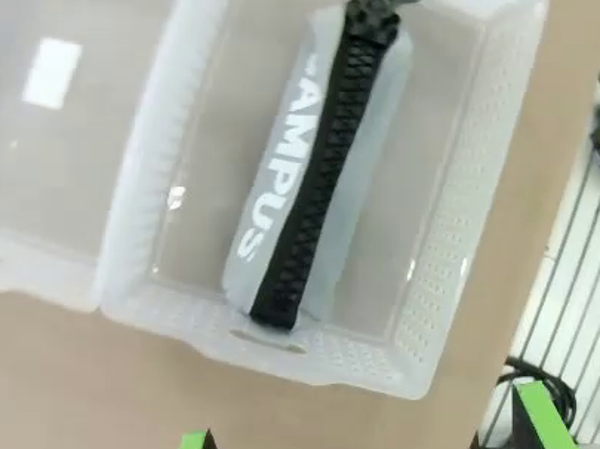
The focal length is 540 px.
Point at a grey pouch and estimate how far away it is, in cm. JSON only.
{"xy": [342, 94], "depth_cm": 28.1}
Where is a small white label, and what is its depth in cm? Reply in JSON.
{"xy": [57, 58], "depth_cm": 33.5}
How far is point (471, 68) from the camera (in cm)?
38.4
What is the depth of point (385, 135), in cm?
38.2
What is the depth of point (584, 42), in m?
0.397
